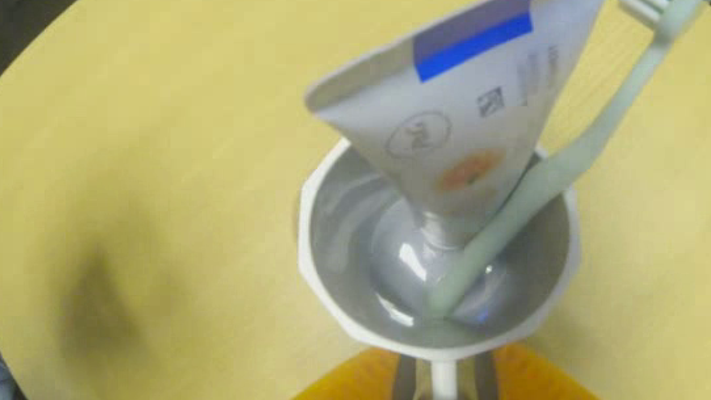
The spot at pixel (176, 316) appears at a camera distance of 25.8 centimeters.
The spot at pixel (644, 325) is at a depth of 17.6 centimeters.
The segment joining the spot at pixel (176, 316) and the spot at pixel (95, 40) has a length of 36.5 centimeters.
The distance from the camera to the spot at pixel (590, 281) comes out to 19.5 centimeters.
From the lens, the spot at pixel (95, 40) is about 39.5 centimeters away.
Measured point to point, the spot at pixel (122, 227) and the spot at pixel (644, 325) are 34.8 centimeters apart.
